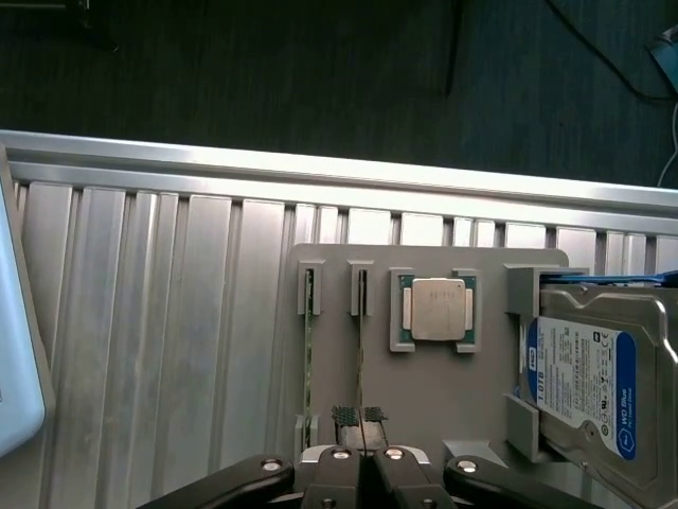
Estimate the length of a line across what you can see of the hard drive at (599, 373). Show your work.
True span ≈ 9.8 cm
Endpoints: (599, 286), (599, 479)
Span in the image = 479 − 286 = 193 px
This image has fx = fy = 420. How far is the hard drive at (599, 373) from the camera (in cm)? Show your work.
Depth = focal length × true span ÷ span in the image = 420 × 9.8 ÷ 193 = 21.3 cm
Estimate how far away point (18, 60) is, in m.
1.163
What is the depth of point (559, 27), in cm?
125.4
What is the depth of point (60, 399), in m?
0.302
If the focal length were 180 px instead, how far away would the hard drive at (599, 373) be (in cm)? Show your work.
Depth = focal length × true span ÷ span in the image = 180 × 9.8 ÷ 193 = 9.1 cm
